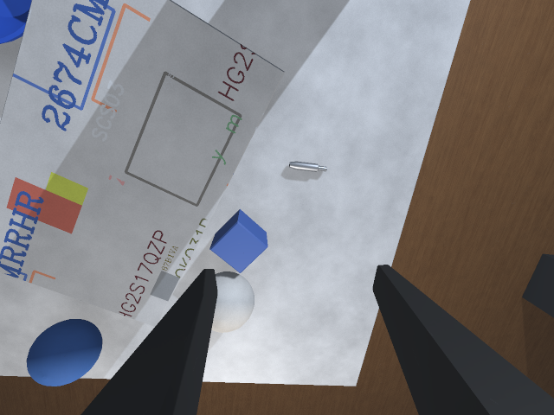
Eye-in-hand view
Say the move that gets the fingers lined up with the ball at (64, 352).
Answer:
22.6cm left; 17.8cm down
To center the gripper on the plug at (306, 166), go left or right?
Answer:
Right
The plug at (306, 166) is how far from the camera?
Answer:
Around 28.0cm
Lining up with the ball at (232, 302) — what's the left/right and up/down move for the gripper?
Answer:
5.1cm left; 12.9cm down
